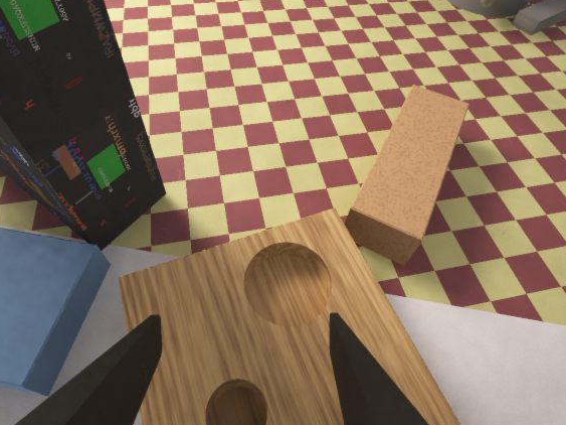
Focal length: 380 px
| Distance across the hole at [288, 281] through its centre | 4 centimetres |
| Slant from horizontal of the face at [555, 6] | 0 degrees |
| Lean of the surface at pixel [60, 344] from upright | 0 degrees |
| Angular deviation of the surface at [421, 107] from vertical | 90 degrees |
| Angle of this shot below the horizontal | 57 degrees |
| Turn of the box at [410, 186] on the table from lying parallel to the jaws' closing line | 61 degrees |
